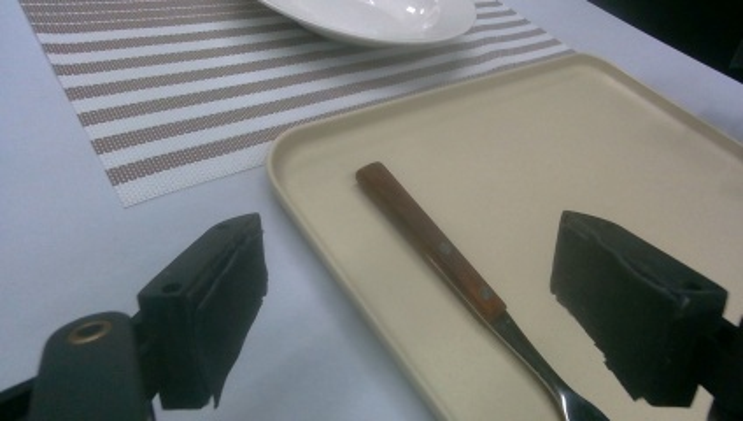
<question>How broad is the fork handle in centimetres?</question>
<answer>Around 1.4 cm, I'd say.</answer>
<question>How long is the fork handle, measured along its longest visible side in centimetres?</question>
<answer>Estimated 9.9 cm.</answer>
